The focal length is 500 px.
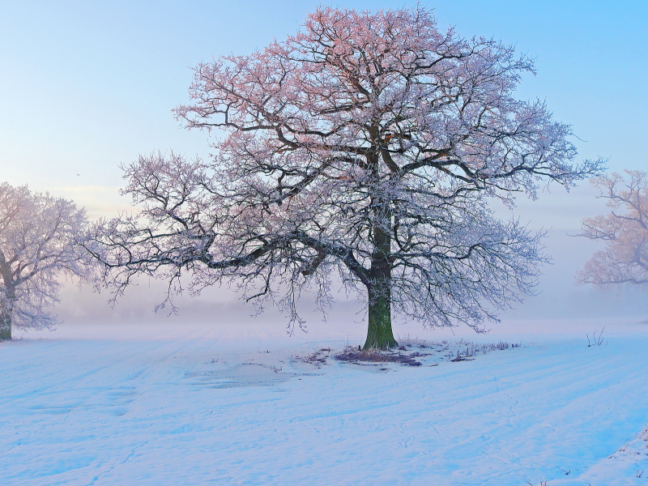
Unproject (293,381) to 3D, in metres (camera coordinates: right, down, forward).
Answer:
(-0.66, 3.04, 10.97)

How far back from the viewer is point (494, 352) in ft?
47.7

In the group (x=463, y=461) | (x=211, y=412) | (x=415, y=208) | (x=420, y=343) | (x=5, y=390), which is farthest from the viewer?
(x=420, y=343)

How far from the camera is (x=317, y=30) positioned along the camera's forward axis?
603 inches

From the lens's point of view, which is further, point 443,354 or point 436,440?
point 443,354

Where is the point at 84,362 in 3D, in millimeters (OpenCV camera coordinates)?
(-7370, 3681, 15523)

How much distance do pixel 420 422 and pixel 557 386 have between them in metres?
3.57

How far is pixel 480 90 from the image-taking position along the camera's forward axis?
47.5 ft

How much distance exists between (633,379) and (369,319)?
8.00 m

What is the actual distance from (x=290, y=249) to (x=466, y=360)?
18.7 feet

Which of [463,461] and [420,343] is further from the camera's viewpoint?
[420,343]

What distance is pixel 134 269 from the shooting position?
1474 cm

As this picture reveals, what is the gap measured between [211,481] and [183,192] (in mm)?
11269

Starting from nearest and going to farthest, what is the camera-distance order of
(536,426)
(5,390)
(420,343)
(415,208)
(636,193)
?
1. (536,426)
2. (5,390)
3. (415,208)
4. (420,343)
5. (636,193)

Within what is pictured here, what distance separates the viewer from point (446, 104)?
49.1ft

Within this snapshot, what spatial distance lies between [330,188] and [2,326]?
2412 centimetres

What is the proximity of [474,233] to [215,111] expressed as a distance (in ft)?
29.3

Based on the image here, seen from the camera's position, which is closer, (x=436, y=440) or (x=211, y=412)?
(x=436, y=440)

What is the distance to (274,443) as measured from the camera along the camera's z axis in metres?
5.83

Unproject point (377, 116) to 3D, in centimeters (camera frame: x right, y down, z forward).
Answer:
(154, -367, 1444)

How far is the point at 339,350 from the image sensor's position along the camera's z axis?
17181mm

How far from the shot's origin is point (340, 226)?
45.6 ft

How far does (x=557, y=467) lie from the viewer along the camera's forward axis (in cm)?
474
